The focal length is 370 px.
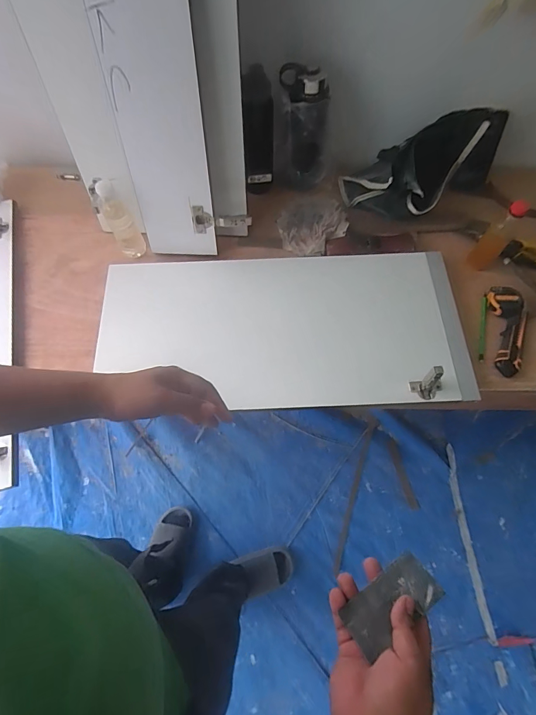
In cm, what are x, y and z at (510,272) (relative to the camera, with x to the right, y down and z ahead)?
(52.7, -18.5, 80.6)

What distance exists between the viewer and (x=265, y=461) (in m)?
1.288

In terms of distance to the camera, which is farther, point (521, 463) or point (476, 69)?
point (521, 463)

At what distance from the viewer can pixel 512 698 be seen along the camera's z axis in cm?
102.6

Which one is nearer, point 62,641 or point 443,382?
point 62,641

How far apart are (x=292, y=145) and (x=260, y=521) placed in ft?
3.536

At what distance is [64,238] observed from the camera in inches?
34.98

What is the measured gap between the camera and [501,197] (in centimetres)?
93.3

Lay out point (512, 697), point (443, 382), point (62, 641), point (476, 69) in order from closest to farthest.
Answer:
1. point (62, 641)
2. point (443, 382)
3. point (476, 69)
4. point (512, 697)

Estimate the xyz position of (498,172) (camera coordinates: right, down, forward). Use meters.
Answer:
(0.571, -0.458, 0.918)

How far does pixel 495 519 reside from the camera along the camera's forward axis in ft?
3.917

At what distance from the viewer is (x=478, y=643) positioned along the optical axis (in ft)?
3.542

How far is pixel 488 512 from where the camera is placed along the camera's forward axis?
3.947ft

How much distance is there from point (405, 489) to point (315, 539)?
1.127ft

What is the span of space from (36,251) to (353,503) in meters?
1.156

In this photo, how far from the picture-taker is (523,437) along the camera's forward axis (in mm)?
1296

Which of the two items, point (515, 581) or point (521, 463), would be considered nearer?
point (515, 581)

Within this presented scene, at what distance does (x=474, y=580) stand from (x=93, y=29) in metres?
1.589

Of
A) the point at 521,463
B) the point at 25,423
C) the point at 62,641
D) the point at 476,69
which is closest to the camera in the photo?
the point at 62,641

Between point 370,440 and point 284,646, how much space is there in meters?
0.673

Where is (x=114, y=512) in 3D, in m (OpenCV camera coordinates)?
(-0.505, 0.513, 1.225)

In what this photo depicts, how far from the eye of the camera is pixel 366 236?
83.3 cm

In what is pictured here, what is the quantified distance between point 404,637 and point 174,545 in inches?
37.40
